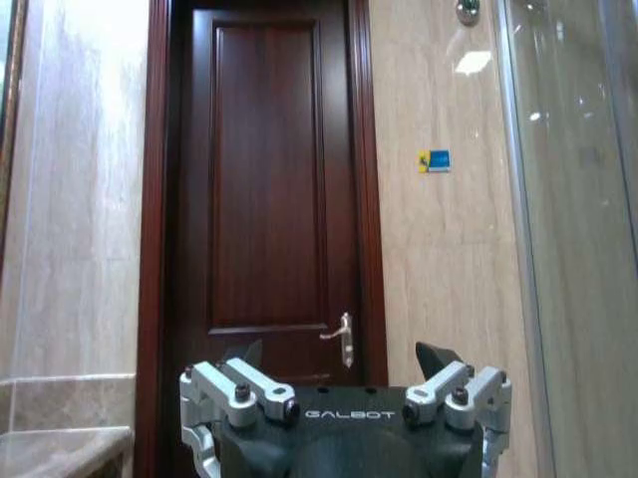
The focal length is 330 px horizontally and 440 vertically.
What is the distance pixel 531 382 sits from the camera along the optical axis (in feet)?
3.47

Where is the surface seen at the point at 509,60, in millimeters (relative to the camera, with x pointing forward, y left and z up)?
(1197, -696, 507)

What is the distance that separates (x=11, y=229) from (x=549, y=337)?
5.688 feet

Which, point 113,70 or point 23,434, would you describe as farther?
point 113,70

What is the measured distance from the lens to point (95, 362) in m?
1.00

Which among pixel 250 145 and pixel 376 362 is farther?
pixel 250 145

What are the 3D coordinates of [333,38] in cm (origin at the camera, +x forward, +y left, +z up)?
(127.8, -4.3, 60.4)

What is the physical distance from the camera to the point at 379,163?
44.22 inches

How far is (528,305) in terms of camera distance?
1090 millimetres

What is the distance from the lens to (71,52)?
113.3 centimetres

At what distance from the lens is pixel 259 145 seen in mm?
1224

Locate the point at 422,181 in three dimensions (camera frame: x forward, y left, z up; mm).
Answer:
(1123, -345, 157)

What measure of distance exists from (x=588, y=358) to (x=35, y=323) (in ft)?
5.42

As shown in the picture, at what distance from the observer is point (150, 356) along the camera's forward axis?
1002 millimetres

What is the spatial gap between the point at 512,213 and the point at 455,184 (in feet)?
0.73

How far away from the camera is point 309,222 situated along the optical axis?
3.912 feet

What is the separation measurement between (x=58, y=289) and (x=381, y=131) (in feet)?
3.71

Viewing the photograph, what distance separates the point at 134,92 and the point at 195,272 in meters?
0.52

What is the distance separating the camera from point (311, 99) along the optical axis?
1.25 m

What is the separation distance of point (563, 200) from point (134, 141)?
141.2cm
